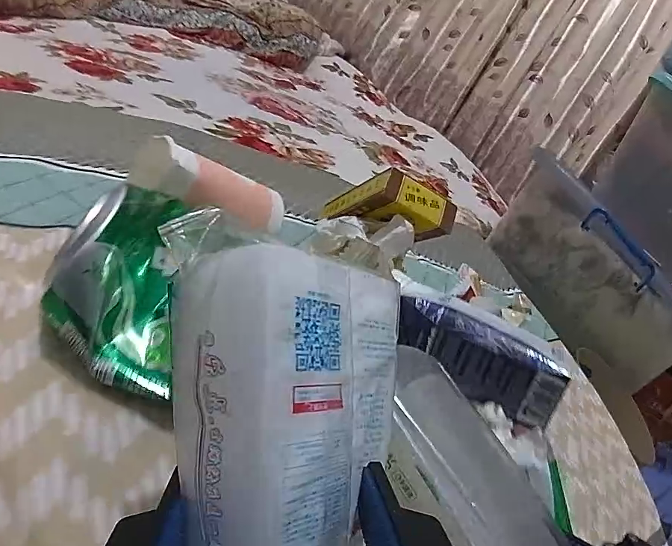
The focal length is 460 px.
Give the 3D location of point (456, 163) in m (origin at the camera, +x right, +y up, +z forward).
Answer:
(0.375, 0.350, 1.371)

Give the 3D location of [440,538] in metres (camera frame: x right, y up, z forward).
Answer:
(0.023, -0.053, 0.081)

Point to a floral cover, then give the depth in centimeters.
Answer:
(180, 69), 91.9 centimeters

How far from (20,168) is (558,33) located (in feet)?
5.079

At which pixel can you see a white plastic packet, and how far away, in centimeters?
(292,405), 9.1 centimeters

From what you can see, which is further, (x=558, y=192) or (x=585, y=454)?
(x=558, y=192)

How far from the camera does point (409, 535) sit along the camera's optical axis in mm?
81

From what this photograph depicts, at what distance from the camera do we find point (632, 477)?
41.4 centimetres

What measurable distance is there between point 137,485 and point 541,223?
794 mm

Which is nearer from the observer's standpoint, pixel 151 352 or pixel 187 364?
pixel 187 364

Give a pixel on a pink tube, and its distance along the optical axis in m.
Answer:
(217, 185), 0.230 m

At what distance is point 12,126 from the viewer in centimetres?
28.8

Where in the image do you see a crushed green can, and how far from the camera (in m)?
(113,301), 0.151 m

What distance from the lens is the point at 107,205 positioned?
6.66 inches

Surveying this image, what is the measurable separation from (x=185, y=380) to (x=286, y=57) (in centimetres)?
155.3

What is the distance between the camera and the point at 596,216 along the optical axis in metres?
0.676

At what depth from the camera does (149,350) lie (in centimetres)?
16.2

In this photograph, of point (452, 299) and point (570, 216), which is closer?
point (452, 299)

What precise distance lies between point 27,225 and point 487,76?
1.549 metres

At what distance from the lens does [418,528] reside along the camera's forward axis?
0.085 metres

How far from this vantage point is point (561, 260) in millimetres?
750
